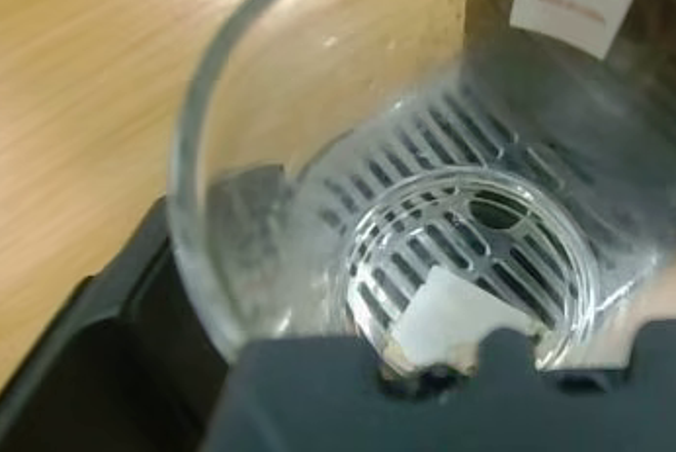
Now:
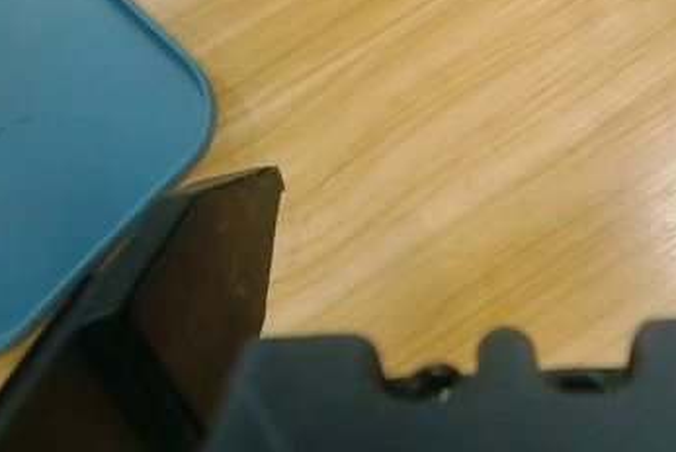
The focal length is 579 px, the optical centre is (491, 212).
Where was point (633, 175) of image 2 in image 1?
out of view
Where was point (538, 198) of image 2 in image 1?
out of view
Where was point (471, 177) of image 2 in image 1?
out of view
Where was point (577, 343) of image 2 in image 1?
out of view
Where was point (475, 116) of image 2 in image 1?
out of view
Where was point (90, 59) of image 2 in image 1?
out of view
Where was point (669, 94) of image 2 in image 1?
out of view
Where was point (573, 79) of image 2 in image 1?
out of view
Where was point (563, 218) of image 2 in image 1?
out of view
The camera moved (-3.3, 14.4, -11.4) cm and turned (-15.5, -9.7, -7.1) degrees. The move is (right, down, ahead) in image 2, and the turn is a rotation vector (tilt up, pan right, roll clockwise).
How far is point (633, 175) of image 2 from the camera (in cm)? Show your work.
Match in image 1: out of view, so can't triangulate
Depth by eye: about 26.2 cm
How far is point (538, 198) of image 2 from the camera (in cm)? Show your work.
Match in image 1: out of view, so can't triangulate
Depth by eye: about 26.1 cm
